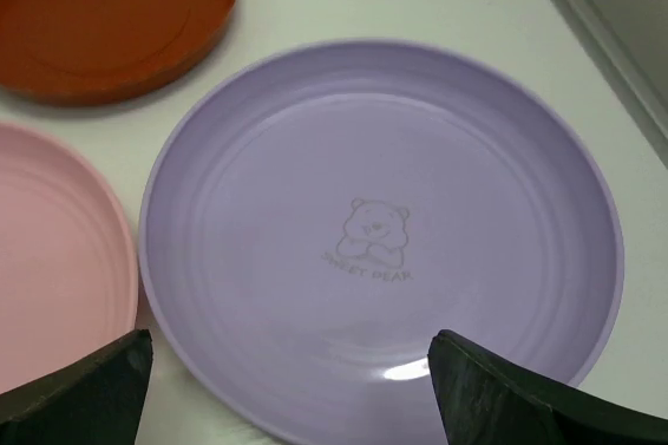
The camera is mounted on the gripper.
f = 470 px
Q1. Would moving right or moving left take the gripper away from the lavender plate near (385, 234)?
A1. left

Q2. Is the lavender plate near (385, 234) to the right of the pink plate near (8, 257) or to the left of it, in the image?
A2. right

